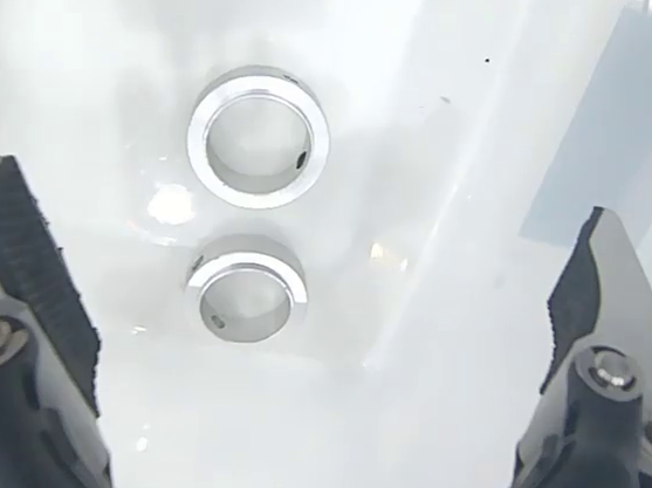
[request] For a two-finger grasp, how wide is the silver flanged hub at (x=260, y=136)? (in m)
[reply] 0.049
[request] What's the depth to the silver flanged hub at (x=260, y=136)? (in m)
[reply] 0.203
